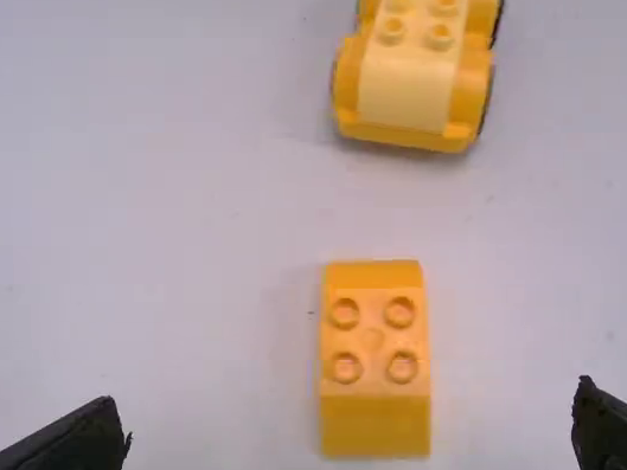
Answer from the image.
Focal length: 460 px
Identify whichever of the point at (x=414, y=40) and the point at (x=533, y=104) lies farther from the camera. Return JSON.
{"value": "point at (x=533, y=104)"}
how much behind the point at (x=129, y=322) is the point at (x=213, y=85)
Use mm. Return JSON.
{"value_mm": 44}
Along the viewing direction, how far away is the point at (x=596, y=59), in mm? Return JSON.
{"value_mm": 194}
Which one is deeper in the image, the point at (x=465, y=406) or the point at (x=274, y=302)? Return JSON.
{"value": "point at (x=274, y=302)"}
